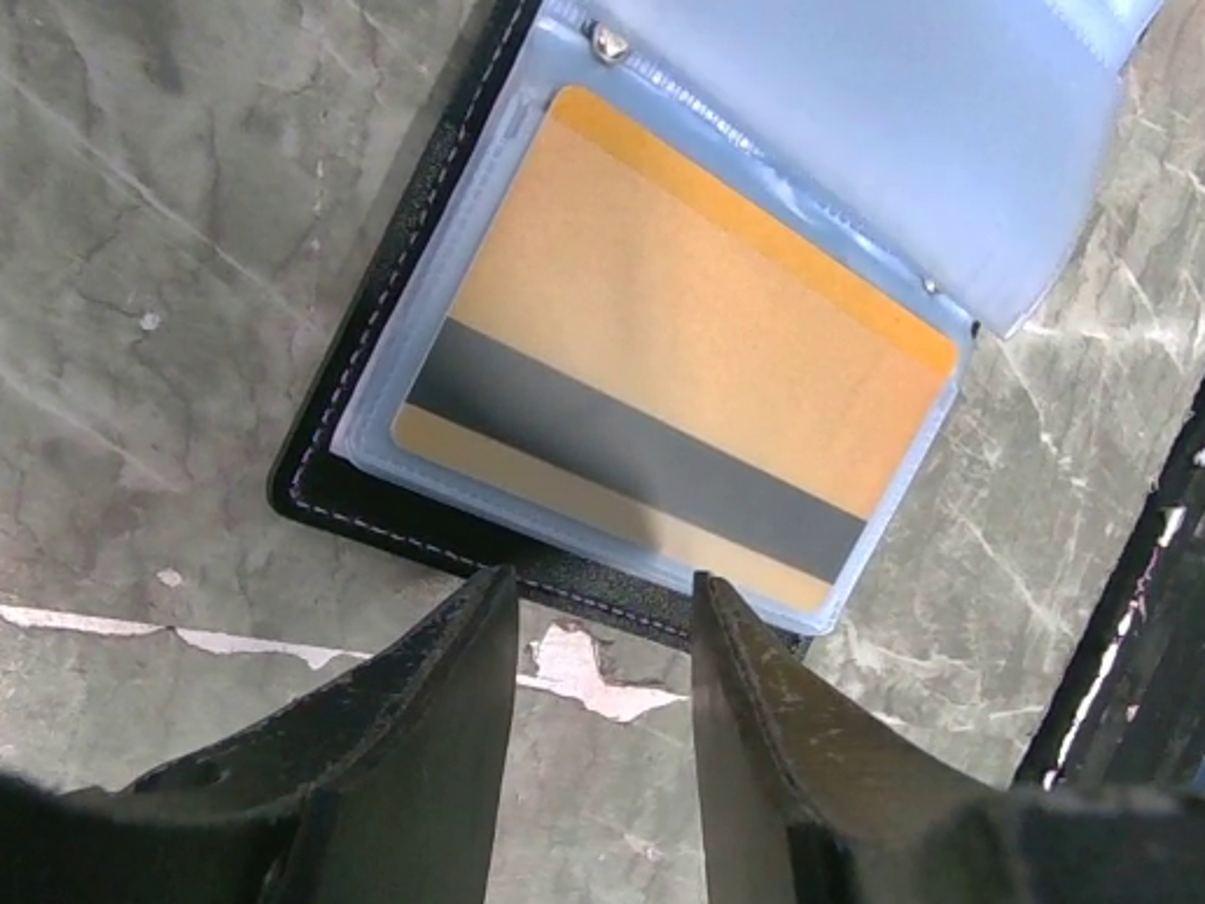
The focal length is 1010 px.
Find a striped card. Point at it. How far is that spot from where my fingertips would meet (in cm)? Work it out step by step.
Where the fingertips would meet: pixel (602, 594), depth ≈ 14.9 cm
Striped card: pixel (678, 381), depth ≈ 15.4 cm
Forward = object depth - fingertip depth = 15.4 - 14.9 = 0.5 cm
Right of the fingertips ≈ 1.1 cm
Down from the fingertips ≈ -3.2 cm
Straight-line distance = √(forward² + right² + down²) = √(0.5² + 1.1² + (-3.2)²) = 3.4 cm
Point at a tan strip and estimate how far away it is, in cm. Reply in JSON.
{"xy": [430, 435], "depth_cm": 13.9}
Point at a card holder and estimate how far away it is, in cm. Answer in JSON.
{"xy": [746, 202], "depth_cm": 14.9}
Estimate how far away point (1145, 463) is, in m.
0.225
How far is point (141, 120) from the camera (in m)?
0.123
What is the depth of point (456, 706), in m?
0.100
